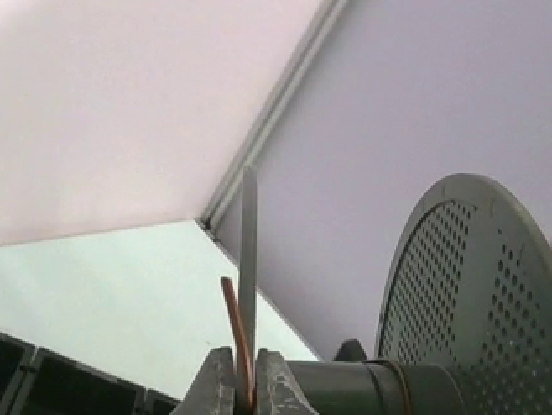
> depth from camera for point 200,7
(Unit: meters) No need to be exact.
0.84 meters
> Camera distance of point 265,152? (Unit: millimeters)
1126 millimeters
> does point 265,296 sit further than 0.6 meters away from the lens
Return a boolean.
true
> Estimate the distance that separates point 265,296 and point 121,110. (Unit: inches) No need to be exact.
17 inches
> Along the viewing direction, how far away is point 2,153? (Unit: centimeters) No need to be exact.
77 centimeters
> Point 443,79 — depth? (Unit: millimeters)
936 millimeters
